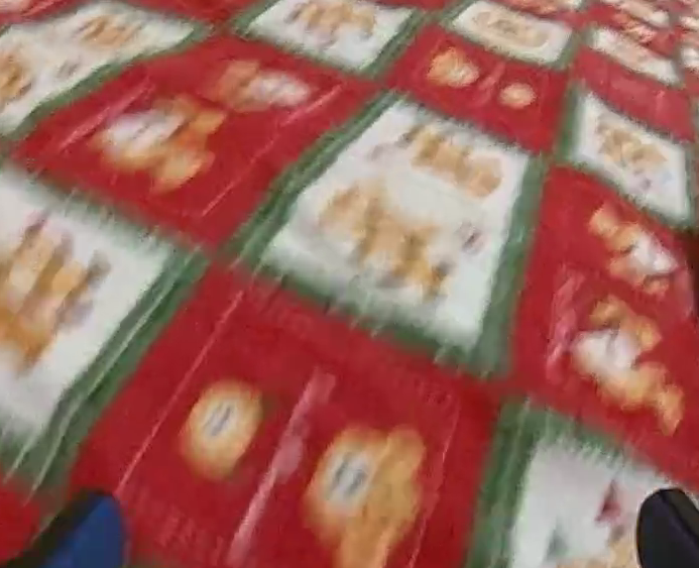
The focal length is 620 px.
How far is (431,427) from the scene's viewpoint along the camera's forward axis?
0.534 feet

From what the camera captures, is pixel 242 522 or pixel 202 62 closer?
pixel 242 522

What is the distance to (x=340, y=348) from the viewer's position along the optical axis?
0.174 metres

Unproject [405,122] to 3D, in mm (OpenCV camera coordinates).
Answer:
(26, -75, 281)

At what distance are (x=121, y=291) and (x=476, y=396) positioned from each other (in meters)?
0.106

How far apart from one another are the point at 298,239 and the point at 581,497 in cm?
11.8

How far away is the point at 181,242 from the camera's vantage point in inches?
7.36

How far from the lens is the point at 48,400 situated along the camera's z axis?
0.140 m

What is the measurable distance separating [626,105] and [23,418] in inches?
14.54

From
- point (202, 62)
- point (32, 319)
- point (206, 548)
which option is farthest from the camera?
point (202, 62)

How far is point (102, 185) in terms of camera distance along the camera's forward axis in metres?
0.197

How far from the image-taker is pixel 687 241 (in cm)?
27.6

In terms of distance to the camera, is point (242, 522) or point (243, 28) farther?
point (243, 28)

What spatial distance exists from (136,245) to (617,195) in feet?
0.743

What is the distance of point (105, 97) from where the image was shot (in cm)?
23.6

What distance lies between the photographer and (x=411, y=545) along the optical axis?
5.47 inches

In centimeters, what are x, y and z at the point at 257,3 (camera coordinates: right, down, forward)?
(-5.5, -16.5, 33.6)

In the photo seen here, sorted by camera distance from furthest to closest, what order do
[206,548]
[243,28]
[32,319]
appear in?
[243,28] > [32,319] > [206,548]

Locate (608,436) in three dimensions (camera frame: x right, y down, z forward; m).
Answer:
(0.080, 0.046, 0.174)

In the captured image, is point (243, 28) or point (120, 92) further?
point (243, 28)

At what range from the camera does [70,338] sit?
15.3 centimetres

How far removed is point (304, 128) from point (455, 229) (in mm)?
78

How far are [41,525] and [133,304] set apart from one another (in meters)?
0.068
